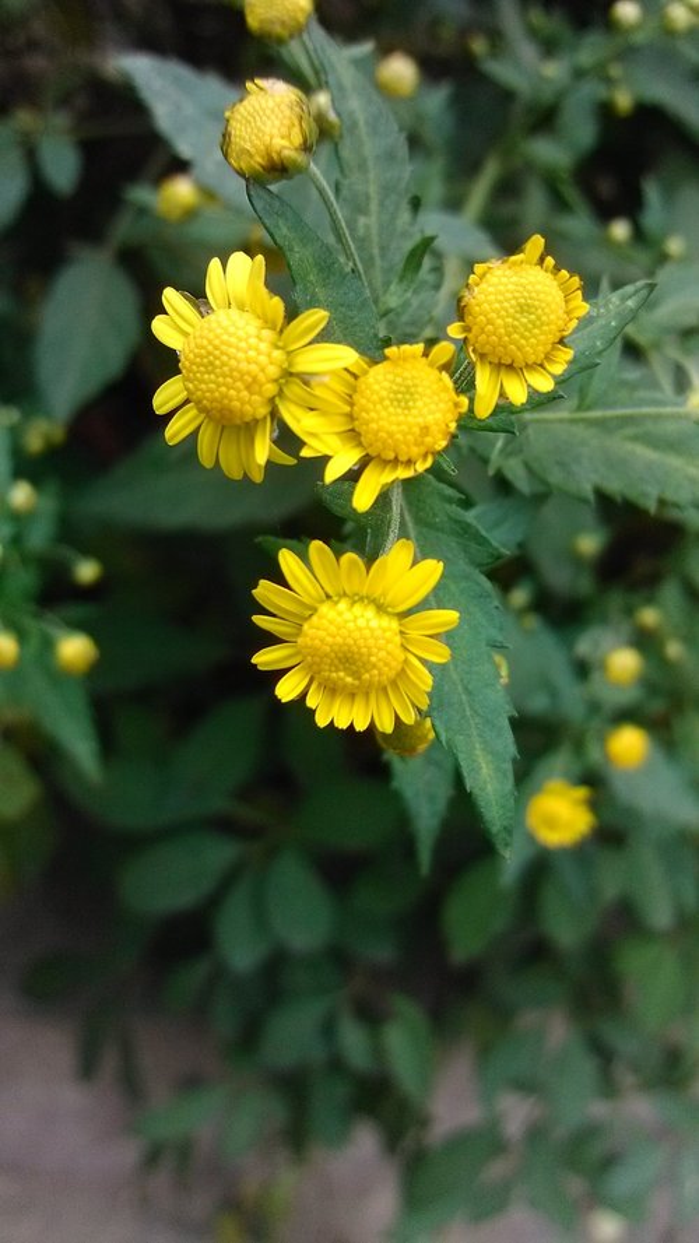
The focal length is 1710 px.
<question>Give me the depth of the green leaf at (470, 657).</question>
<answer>0.183 meters.</answer>
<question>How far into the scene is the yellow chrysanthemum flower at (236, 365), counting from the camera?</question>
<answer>0.176 meters.</answer>
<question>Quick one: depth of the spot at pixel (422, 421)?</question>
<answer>0.178 meters.</answer>
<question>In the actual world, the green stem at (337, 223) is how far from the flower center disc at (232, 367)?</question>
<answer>0.025 meters.</answer>
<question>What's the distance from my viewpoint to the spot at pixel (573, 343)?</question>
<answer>0.187 meters.</answer>
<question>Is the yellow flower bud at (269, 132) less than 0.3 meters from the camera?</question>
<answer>Yep.</answer>
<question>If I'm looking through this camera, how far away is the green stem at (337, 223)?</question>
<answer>0.190 meters.</answer>
